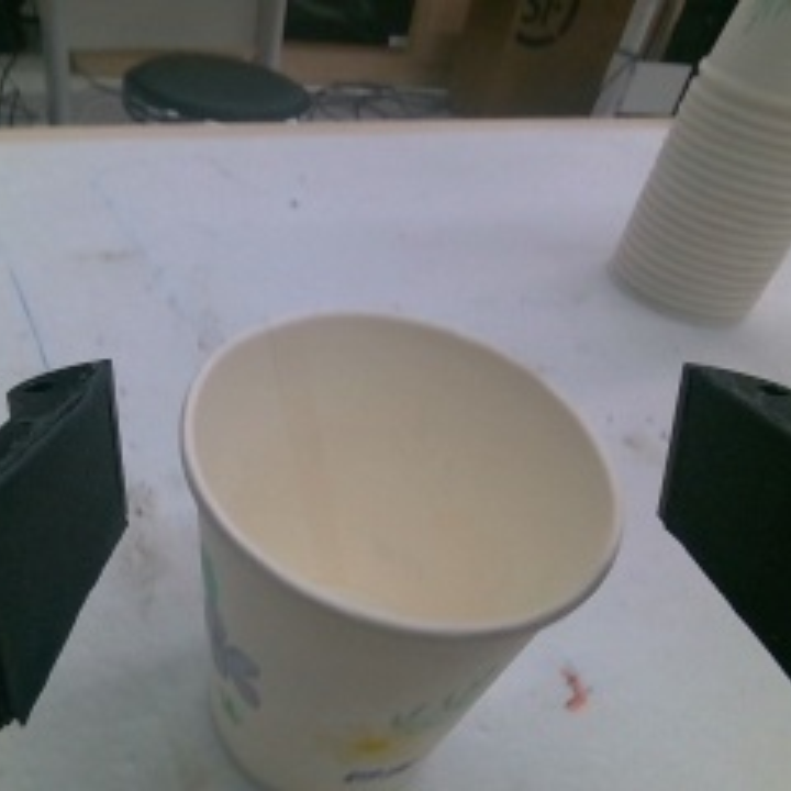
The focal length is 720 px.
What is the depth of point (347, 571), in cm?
16.1
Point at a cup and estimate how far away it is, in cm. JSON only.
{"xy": [397, 545], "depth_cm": 15.4}
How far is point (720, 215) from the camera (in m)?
0.31
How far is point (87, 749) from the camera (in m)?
0.15
